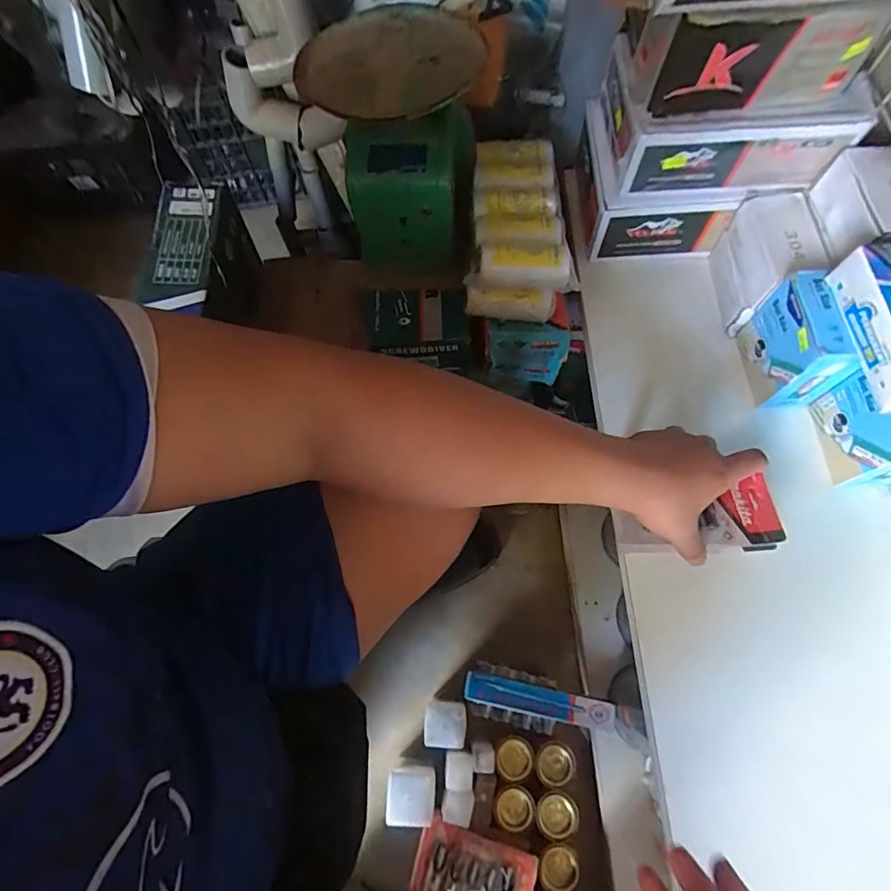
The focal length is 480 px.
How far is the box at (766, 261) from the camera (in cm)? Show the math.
Edges: (714, 289), (813, 216)
Real size ≈ 13.6 cm
Size in pixels = sqrt((813 - 714)^2 + (289 - 216)^2) = 123 px
Depth = focal length * real size / size in pixels = 480 * 13.6 / 123 = 53.1 cm
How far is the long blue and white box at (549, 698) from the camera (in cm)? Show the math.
Edges: (464, 684), (615, 720)
Real size ≈ 21.5 cm
Size in pixels = sqrt((615 - 464)^2 + (720 - 684)^2) = 155 px
Depth = focal length * real size / size in pixels = 480 * 21.5 / 155 = 66.6 cm
